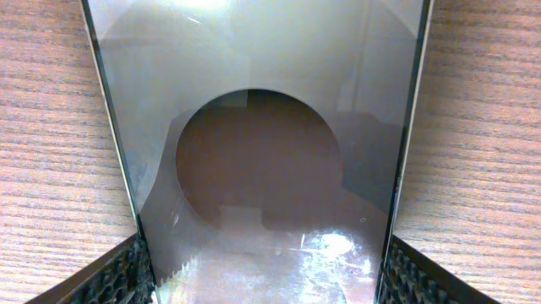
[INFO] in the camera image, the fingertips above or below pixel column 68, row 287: above
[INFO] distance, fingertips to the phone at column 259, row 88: 5.7 cm
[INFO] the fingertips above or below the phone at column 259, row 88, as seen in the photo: below
